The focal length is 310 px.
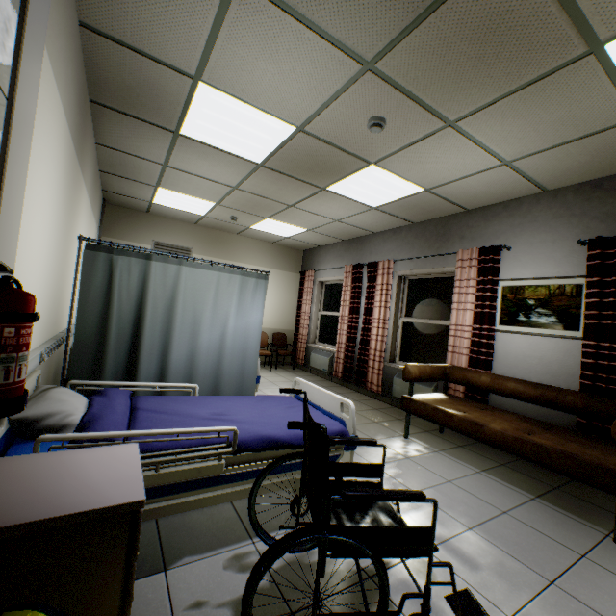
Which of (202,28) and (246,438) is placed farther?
(202,28)

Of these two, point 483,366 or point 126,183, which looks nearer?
point 483,366

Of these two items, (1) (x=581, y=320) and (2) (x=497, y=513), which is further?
(1) (x=581, y=320)

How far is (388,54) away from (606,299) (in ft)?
10.5

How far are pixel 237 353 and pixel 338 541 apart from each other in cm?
247

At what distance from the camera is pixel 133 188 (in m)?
5.29

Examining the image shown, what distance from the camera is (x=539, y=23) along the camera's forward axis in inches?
71.6

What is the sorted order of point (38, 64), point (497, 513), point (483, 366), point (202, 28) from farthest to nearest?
1. point (483, 366)
2. point (497, 513)
3. point (202, 28)
4. point (38, 64)

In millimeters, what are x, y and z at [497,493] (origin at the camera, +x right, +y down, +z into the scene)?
(1735, 1700, 2826)

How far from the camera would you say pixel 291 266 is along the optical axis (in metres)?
8.66

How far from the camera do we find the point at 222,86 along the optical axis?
8.59 feet

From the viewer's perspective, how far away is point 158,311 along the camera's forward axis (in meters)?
3.07

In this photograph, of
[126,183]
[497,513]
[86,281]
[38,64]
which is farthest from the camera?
[126,183]

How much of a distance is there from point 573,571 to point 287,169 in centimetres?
448

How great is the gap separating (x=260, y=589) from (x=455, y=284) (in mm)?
4206

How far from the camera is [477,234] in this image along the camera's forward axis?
4527 millimetres

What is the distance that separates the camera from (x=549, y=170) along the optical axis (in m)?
3.37

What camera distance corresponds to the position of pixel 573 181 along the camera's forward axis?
11.6 feet

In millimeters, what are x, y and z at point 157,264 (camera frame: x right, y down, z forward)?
(-1486, -432, 3039)

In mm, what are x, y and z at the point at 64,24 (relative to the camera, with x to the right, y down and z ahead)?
(-1420, -1649, 1792)

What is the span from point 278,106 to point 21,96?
80.5 inches

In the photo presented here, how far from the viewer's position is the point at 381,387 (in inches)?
228

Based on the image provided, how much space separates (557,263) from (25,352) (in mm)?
4767
